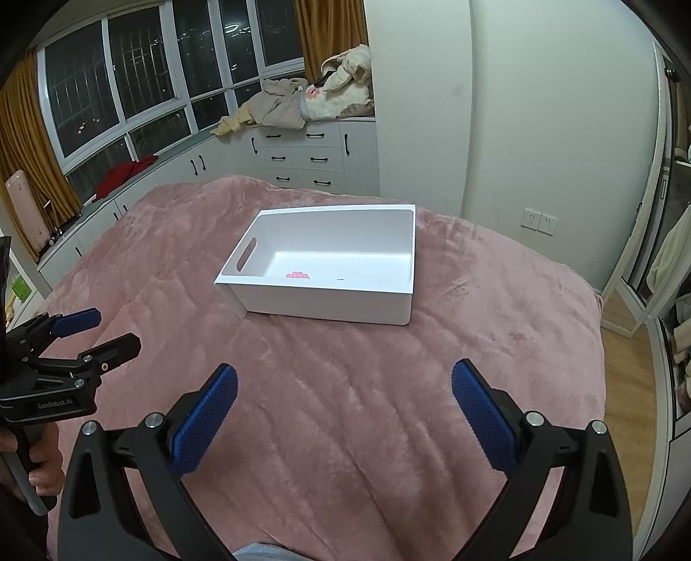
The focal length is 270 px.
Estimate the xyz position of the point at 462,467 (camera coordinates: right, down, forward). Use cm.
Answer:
(13.5, 20.8, 23.0)

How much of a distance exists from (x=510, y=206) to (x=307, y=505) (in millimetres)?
1238

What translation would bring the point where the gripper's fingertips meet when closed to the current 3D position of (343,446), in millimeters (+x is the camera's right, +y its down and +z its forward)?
(-3, 156, 149)

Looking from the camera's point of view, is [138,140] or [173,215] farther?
[138,140]

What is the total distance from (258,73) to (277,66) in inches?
9.74

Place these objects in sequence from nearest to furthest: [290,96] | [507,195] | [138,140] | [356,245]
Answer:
[356,245], [507,195], [290,96], [138,140]

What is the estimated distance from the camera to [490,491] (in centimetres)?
19.5

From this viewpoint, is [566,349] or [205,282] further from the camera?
[205,282]

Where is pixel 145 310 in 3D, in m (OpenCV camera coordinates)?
(-0.422, 0.052, 0.442)

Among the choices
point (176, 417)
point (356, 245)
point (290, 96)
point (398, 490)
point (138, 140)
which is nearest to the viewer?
point (176, 417)

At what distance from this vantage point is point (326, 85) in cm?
112.2

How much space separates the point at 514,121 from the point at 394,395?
1.04m

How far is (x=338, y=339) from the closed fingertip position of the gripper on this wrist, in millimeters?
255

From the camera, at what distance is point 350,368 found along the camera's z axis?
349 mm

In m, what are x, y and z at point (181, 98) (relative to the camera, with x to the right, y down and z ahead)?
(-1.542, -1.766, 1.653)

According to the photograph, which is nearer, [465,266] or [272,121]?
[465,266]

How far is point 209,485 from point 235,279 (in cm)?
29.9

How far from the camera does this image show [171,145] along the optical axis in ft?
5.93

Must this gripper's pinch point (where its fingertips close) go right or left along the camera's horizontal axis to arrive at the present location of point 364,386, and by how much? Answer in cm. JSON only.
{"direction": "right", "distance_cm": 2.4}

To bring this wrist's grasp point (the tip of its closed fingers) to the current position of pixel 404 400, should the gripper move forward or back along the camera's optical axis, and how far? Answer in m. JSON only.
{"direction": "forward", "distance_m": 0.176}

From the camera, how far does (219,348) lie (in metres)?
0.40

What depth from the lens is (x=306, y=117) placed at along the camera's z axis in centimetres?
132.9

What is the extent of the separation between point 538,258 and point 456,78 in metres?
0.69

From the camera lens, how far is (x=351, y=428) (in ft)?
0.95

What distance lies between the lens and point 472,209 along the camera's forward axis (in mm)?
1082

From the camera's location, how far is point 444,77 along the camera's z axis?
2.157 feet

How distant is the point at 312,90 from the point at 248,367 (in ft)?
4.99
